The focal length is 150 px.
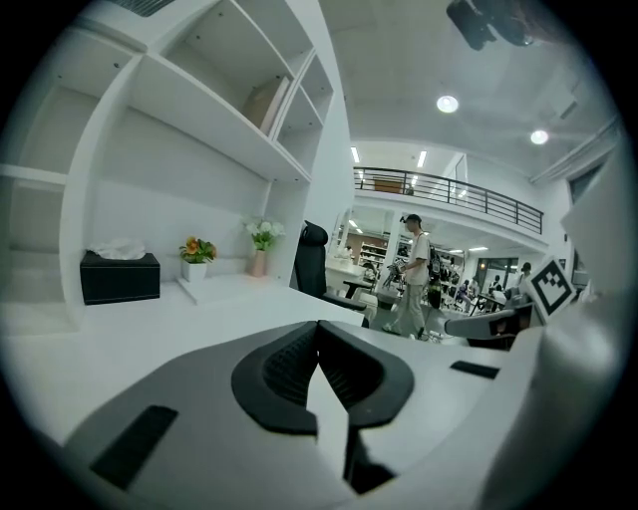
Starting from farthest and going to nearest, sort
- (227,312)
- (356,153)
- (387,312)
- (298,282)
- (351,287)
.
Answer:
(356,153), (387,312), (351,287), (298,282), (227,312)

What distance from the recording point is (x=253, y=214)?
2.316 feet

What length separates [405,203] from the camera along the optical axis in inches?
147.38

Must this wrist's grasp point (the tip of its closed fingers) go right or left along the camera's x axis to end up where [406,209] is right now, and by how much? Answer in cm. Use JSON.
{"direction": "right", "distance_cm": 250.5}

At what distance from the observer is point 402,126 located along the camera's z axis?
111.64 inches

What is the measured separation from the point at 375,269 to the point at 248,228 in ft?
12.506

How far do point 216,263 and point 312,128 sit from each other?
0.787m

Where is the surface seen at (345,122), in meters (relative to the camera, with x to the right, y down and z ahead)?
(0.339, -1.511, 1.407)

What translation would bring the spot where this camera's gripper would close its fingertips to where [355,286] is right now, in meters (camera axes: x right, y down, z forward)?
(0.340, 0.261, 1.183)

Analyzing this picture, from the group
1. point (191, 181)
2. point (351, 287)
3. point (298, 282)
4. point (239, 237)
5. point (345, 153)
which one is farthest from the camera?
point (345, 153)

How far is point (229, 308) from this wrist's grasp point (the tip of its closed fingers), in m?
0.376

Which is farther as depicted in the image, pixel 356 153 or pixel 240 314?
pixel 356 153

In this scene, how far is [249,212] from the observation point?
2.239 feet

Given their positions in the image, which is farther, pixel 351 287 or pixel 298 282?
pixel 351 287

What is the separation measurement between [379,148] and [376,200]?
1667mm

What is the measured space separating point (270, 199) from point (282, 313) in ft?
1.870

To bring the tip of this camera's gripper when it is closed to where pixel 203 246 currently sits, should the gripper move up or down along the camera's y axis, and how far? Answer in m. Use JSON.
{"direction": "up", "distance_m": 0.069}

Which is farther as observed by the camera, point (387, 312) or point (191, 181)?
point (387, 312)

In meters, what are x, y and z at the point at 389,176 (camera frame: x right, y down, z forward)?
(2.158, -2.212, 3.910)

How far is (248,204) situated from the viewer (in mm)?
663

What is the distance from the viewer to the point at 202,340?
0.738 ft

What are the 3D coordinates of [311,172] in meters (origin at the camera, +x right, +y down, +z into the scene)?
(-0.022, -0.361, 0.641)

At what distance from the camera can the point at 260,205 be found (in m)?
0.732

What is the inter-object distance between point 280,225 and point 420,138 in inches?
187.86

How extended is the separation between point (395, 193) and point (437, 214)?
4.319 feet

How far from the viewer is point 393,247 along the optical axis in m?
3.914

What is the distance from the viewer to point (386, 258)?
13.027 feet
